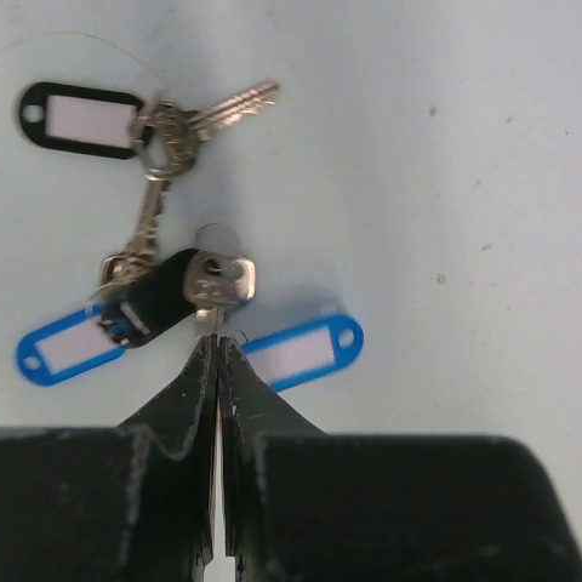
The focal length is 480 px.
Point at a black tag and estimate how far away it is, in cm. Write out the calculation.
Pixel: (67, 118)
Opposite edges: (19, 111), (128, 126)
Size in the image = sqrt((128 - 19)^2 + (126 - 111)^2) = 110 px
Physical size: about 4.0 cm
Distance = focal length * physical size / size in the image = 480 * 4.0 / 110 = 17.5 cm
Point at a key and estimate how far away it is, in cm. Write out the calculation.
Pixel: (218, 279)
Opposite edges: (184, 290), (249, 300)
Size in the image = sqrt((249 - 184)^2 + (300 - 290)^2) = 66 px
Physical size: about 2.5 cm
Distance = focal length * physical size / size in the image = 480 * 2.5 / 66 = 18.2 cm
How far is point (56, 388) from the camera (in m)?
0.190
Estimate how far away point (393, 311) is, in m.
0.178
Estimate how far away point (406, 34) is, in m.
0.159
